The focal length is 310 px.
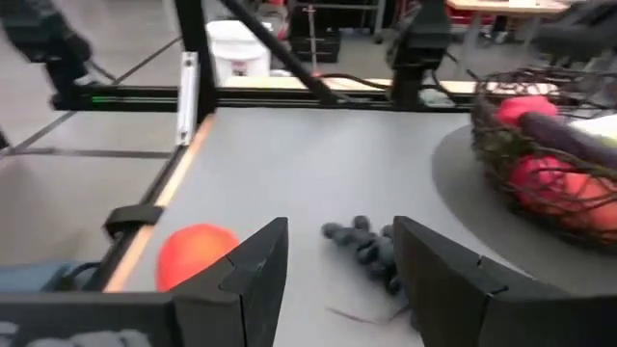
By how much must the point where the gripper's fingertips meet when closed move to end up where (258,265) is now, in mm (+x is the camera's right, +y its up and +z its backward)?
(-22, -2, 40)

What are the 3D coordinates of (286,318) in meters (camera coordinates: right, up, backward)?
(-0.019, -0.120, -0.258)

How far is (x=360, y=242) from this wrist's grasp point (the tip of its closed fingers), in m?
0.181

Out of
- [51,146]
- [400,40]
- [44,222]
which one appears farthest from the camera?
[51,146]

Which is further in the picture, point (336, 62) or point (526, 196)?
point (336, 62)

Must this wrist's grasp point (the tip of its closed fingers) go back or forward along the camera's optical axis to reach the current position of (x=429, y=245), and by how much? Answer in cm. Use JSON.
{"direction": "back", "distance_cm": 2.9}

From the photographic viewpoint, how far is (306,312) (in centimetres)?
26.2

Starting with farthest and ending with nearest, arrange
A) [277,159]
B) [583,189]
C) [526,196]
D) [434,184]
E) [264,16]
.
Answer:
[264,16] → [277,159] → [434,184] → [526,196] → [583,189]

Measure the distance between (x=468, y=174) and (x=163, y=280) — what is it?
1.242 ft

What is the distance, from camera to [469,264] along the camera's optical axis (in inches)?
2.71

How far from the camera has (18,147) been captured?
1.892m

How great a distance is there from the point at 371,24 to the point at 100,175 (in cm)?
338.0

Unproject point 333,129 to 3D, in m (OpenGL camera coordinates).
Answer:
(0.038, 0.072, -0.503)

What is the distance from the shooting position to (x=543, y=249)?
0.318 m

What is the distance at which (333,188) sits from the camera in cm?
39.1

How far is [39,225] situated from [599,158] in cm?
188.0

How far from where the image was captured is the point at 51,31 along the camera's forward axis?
47.0 cm

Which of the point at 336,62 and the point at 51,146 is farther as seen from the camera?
the point at 336,62

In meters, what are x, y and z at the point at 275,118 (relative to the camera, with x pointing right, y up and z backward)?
(-0.058, 0.096, -0.528)

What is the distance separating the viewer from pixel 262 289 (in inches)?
2.77

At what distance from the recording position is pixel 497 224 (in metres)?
0.345

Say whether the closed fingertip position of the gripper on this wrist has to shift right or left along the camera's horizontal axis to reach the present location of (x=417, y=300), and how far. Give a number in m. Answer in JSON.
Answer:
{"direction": "right", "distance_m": 0.019}

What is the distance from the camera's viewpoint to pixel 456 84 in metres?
0.643

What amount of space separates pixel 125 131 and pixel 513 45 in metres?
4.104

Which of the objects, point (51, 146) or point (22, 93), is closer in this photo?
point (51, 146)

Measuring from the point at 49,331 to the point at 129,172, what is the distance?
1954 mm
